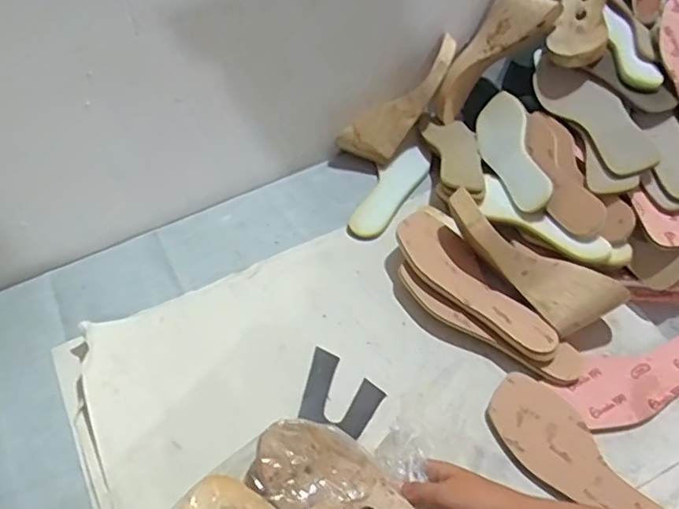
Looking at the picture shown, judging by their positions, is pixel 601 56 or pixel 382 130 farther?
pixel 382 130

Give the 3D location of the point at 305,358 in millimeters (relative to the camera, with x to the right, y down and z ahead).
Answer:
(-41, 123, 673)

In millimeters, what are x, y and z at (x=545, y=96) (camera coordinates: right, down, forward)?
(289, -222, 796)

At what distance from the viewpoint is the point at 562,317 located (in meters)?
0.64

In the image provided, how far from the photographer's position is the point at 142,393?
2.053ft

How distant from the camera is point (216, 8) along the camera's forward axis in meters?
0.67

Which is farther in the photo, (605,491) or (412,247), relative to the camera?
(412,247)

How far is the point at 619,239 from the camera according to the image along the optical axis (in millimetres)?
676

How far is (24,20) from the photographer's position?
0.58 m

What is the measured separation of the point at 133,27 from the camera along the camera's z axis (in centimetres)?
59.3

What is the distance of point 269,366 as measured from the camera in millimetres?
664

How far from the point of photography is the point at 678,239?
65.0cm

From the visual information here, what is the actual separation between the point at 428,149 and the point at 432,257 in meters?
0.23

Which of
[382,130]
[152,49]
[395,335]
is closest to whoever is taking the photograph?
[152,49]

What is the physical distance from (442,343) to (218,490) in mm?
326

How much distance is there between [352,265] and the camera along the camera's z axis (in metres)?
0.76

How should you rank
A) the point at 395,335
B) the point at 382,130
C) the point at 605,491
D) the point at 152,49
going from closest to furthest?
the point at 605,491 < the point at 152,49 < the point at 395,335 < the point at 382,130

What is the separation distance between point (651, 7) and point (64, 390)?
0.88 m

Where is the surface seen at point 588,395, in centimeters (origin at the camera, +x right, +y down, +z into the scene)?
(27.5, 15.6, 62.6)

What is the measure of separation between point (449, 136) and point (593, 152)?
8.42 inches

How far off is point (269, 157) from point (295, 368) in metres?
0.31

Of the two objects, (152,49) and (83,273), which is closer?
(152,49)

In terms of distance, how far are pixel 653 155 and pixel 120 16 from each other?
25.48 inches
